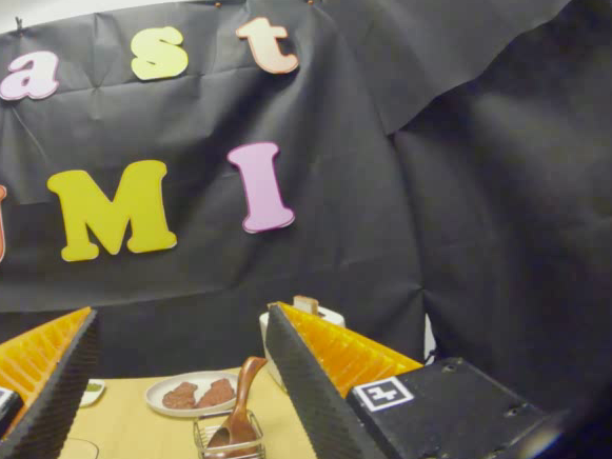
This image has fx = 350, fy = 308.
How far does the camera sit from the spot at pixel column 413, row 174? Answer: About 106.9 cm.
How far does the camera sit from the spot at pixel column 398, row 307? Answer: About 110.1 cm.
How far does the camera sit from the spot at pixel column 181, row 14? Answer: About 100.3 cm.
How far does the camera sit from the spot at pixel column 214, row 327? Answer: About 96.6 cm.
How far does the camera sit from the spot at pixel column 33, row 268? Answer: About 73.3 cm.
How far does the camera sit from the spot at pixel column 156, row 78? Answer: About 93.9 cm.
